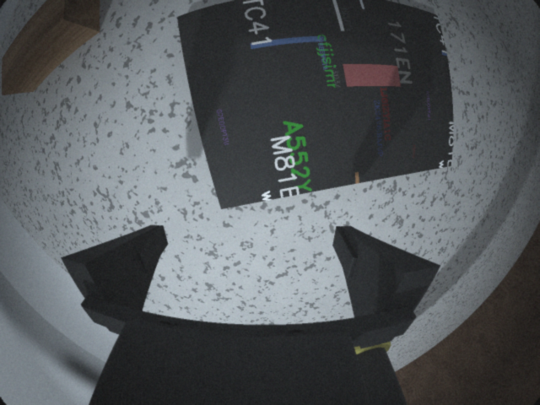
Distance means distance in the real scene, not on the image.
Measure the straight-line distance from the spot at 224,139 to the spot at 319,233. Approximately 8.9 centimetres
What depth would a depth sensor at the camera report for the book near 315,94? Approximately 9.5 centimetres
Is the spot at 497,155 nearer to the point the photo was taken from than the spot at 435,94? Yes or no? No
what depth is the spot at 319,233 at Approximately 14.2 centimetres
Okay, how far behind the spot at 386,60 does the spot at 392,158 sit? Approximately 2.5 centimetres
How much more distant than the spot at 224,139 is the spot at 434,244? Approximately 5.5 centimetres
Any idea how far the book near 315,94 is from the spot at 392,158? Approximately 6.2 centimetres
What is the direct line distance between the spot at 386,60 and the spot at 435,94? Approximately 4.5 centimetres
